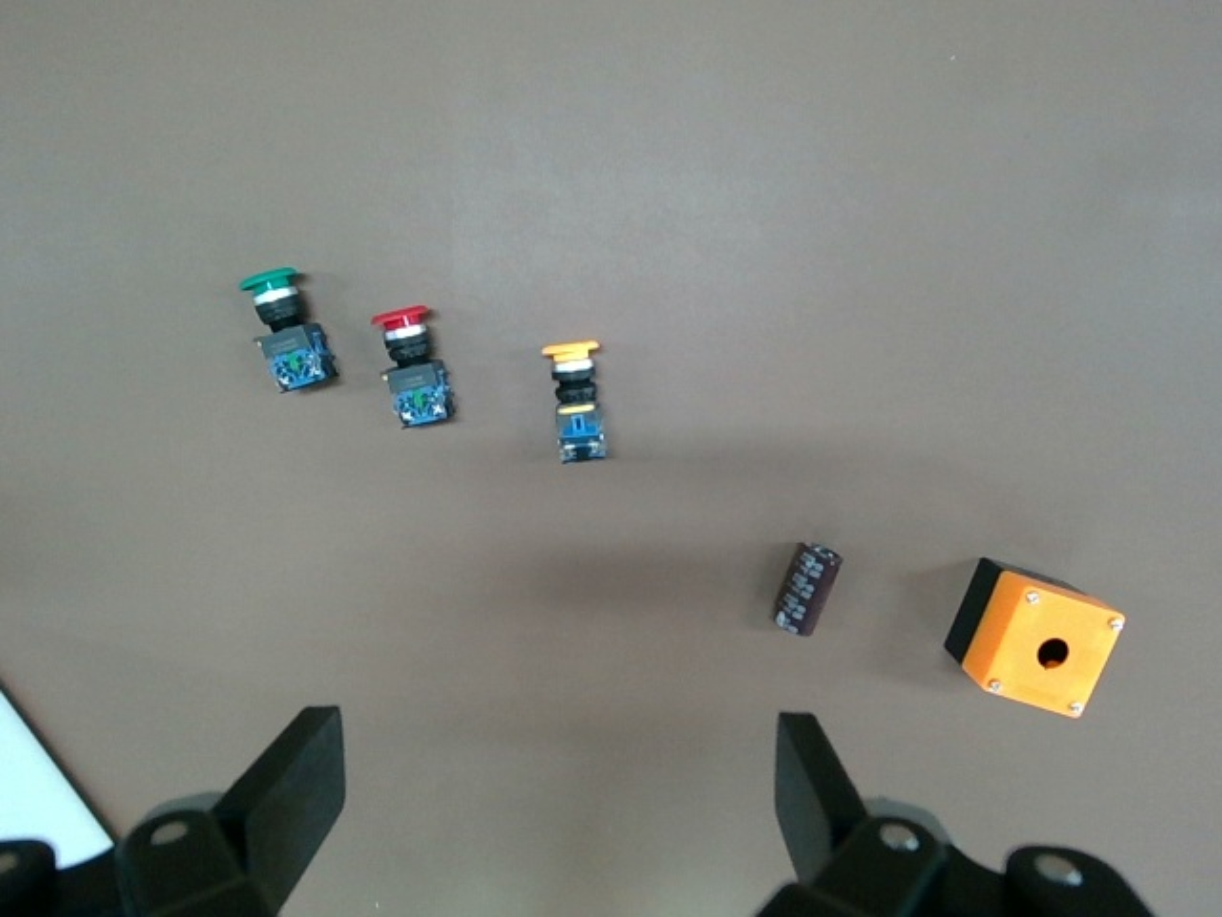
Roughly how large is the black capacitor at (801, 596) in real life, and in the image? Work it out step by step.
Physical span ≈ 6.6 cm
Opposite edges: (788, 632), (822, 546)
Span in the image = √((822 − 788)² + (632 − 546)²) = 92 px
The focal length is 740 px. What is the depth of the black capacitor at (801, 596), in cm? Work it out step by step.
Depth = focal length × physical span ÷ span in the image = 740 × 6.6 ÷ 92 = 53.1 cm
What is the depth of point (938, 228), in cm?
49.5
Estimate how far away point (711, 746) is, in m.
0.572
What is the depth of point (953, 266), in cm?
50.0
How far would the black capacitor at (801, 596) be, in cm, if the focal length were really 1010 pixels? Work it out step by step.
Depth = focal length × physical span ÷ span in the image = 1010 × 6.6 ÷ 92 = 72.5 cm
